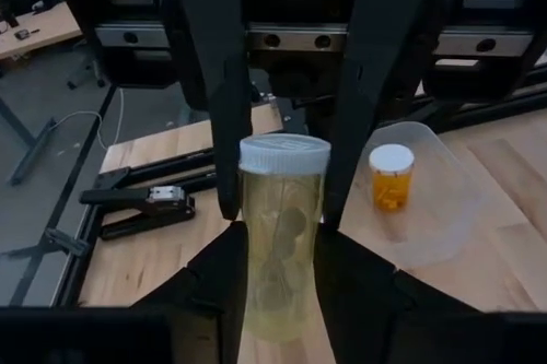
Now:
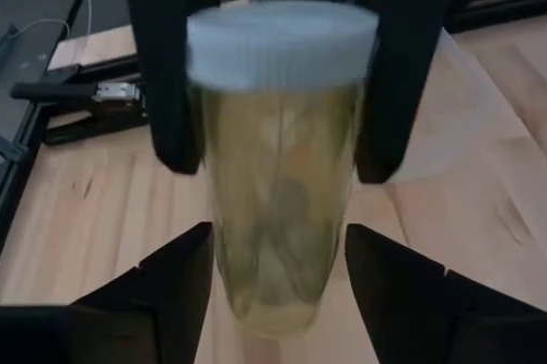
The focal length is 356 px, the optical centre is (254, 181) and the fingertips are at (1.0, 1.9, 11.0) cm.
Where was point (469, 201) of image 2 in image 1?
[481, 284]
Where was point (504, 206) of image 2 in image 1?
[514, 287]
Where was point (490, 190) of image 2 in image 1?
[500, 274]
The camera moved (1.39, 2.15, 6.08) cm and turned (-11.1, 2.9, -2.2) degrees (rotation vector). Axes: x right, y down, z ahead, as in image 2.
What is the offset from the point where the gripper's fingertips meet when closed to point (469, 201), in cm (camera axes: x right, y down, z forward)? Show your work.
Match in image 1: (481, 284)
Lens distortion: small
Without the rotation = (481, 284) rotated by (11.1, -2.9, 2.2) degrees = (446, 218)
Parallax in x = 446 - 469 = -23 px
Pixels from centre = 446 - 254 = 192 px
Depth = (focal length * move right - pixels from centre * move ahead) / parallax = (356 * 1.39 - 192 * 6.08) / (-23) = (494.84 - 1167.36) / (-23) = -672.52 / (-23) = 29.2 cm
Right of the camera ~ 17.9 cm
Down from the camera ~ 1.7 cm
From the fingertips = (right, down, depth) - fingertips = (17.9, 1.7, 29.2) - (1.0, 1.9, 11.0) = (16.9, -0.2, 18.2) cm
Between the fingers? no
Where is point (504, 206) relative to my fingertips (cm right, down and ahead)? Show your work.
Match in image 1: (514, 287)
Lens distortion: small
Without the rotation = (514, 287) rotated by (11.1, -2.9, 2.2) degrees = (475, 222)
Parallax in x = 475 - 504 = -29 px
Pixels from centre = 475 - 254 = 221 px
Depth = (focal length * move right - pixels from centre * move ahead) / parallax = (356 * 1.39 - 221 * 6.08) / (-29) = (494.84 - 1343.68) / (-29) = -848.84 / (-29) = 29.3 cm
Right of the camera ~ 20.9 cm
Down from the camera ~ 2.0 cm
From the fingertips = (right, down, depth) - fingertips = (20.9, 2.0, 29.3) - (1.0, 1.9, 11.0) = (19.9, 0.1, 18.3) cm
Between the fingers? no
